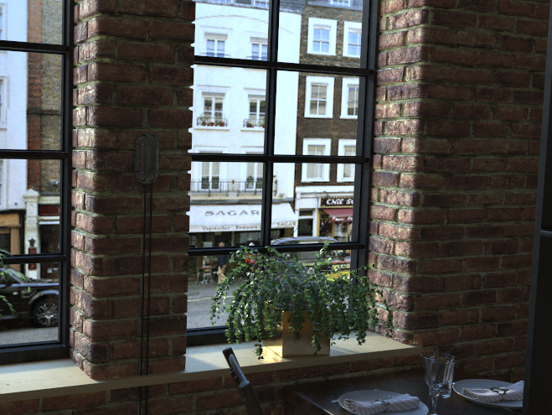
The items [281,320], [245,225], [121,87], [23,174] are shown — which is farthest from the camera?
[245,225]

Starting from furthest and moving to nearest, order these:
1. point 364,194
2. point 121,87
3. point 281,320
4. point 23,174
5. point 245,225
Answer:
point 364,194 → point 245,225 → point 281,320 → point 23,174 → point 121,87

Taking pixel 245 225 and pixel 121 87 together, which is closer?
pixel 121 87

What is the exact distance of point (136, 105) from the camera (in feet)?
7.20

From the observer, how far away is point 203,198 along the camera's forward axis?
8.71 feet

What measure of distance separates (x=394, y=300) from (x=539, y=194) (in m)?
1.79

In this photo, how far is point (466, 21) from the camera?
283cm

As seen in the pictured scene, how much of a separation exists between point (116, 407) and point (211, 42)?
1290 millimetres

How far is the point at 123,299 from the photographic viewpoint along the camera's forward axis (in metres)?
2.22

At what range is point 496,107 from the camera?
9.67ft

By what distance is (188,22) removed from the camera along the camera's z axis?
2263 mm

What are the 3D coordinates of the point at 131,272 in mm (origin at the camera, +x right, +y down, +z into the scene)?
(-439, 200, 2223)

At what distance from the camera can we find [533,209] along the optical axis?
10.2 feet

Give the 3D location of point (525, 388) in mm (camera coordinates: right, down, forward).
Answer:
(366, 268, 1154)

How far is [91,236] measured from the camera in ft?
7.20

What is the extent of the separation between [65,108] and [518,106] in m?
1.74

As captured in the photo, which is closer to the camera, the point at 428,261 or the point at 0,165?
the point at 0,165

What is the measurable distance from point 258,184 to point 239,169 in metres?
0.10

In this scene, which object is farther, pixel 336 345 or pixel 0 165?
pixel 336 345

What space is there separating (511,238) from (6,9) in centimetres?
209

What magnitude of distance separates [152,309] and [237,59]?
3.13 feet

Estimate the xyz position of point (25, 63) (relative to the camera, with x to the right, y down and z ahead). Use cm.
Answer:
(-80, -46, 228)

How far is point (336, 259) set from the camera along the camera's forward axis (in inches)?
118
